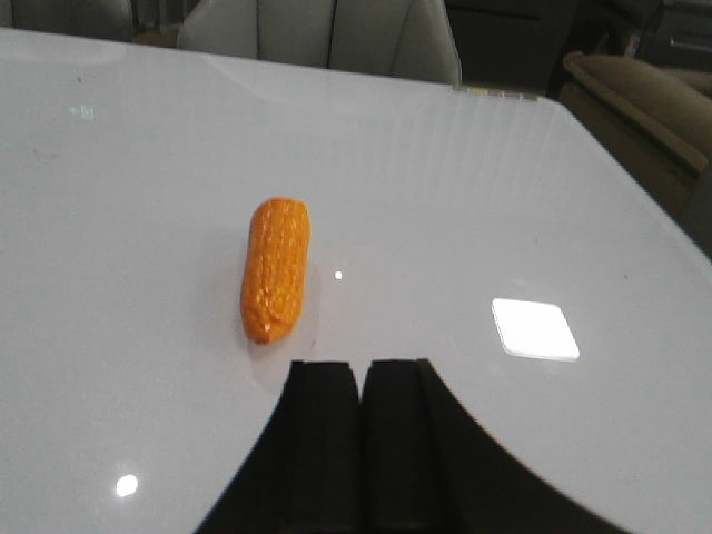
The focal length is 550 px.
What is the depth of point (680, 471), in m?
0.31
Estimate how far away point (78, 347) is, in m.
0.32
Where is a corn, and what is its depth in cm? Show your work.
Position in the image: (275, 266)
Opposite edges: (245, 268), (305, 274)
Span in pixels = sqrt((305 - 245)^2 + (274 - 268)^2) = 60 px
Actual span ≈ 4.0 cm
Distance = focal length * actual span / span in pixels = 550 * 4.0 / 60 = 36.7 cm
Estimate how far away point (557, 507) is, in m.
0.07
